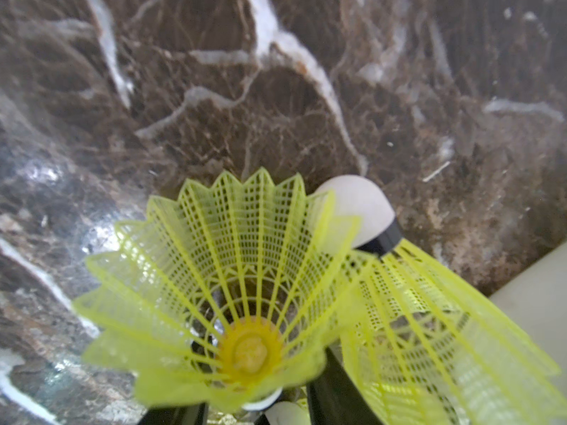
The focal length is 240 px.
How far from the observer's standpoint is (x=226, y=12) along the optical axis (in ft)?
0.222

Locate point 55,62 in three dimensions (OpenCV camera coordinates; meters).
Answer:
(-0.063, -0.039, 0.059)

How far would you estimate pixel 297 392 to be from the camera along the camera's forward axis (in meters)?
0.118

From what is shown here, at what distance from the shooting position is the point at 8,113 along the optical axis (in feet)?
0.194

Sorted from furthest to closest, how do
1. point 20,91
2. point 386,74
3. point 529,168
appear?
point 529,168, point 386,74, point 20,91

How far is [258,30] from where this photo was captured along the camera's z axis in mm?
71

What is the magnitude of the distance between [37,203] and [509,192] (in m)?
0.187

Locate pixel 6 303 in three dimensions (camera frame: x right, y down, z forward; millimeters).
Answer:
(-98, 30, 73)

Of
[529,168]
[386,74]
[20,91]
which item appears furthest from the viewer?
[529,168]

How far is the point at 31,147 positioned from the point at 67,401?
3.90 inches

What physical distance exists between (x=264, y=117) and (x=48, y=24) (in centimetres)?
6.3

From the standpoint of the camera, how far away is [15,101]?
59 millimetres

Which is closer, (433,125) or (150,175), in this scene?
(150,175)

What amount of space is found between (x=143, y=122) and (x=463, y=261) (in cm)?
14.9

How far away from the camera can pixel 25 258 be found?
7.1cm

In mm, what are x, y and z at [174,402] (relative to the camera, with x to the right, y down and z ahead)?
(-28, 46, 59)

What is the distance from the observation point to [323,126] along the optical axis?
0.086 m

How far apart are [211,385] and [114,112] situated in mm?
87

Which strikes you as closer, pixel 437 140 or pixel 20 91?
pixel 20 91

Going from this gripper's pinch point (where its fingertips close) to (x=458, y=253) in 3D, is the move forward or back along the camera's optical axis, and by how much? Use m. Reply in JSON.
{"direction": "forward", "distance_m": 0.028}

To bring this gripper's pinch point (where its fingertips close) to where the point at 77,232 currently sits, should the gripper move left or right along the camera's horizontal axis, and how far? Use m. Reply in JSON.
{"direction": "left", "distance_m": 0.059}

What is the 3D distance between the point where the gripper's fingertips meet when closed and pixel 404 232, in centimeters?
7.7

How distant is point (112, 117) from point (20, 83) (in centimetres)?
2.4

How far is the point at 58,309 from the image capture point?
0.079 m

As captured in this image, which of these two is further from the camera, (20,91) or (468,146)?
(468,146)

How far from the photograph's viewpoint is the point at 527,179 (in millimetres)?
119

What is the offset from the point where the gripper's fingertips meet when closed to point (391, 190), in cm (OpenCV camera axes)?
(5.3, -5.9, 0.7)
